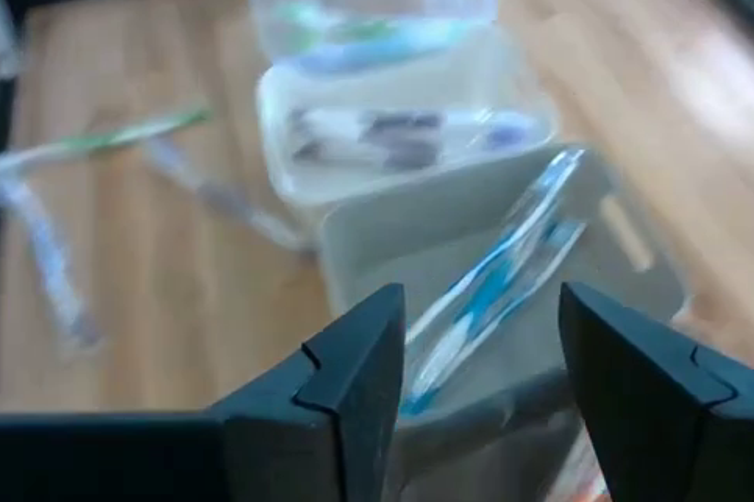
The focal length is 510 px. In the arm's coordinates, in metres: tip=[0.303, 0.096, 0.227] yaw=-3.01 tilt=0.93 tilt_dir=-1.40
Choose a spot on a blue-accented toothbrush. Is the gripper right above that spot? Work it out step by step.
Blue-accented toothbrush: pixel (494, 282)
Spot straight below the gripper: (485, 461)
Gap right in the picture ≈ 0.009 m
Gap up in the picture ≈ 0.100 m
Picture right, in the arm's axes = (cos(yaw), sin(yaw)) = (cos(-3.01), sin(-3.01)) = (-0.991, -0.131)
Picture up, in the arm's axes = (-sin(yaw), cos(yaw)) = (0.131, -0.991)
Move = gap right * picture right + gap up * picture up = 0.009 * (-0.991, -0.131) + 0.100 * (0.131, -0.991) = (0.004, -0.100) m
Target = tip + move = (0.303, 0.096) + (0.004, -0.100) = (0.307, -0.004) m
Distance to move = sqrt(0.004^2 + (-0.100)^2) = 0.100 m
Lined up (within 0.02 m)? 0.100 >= 0.02, so no
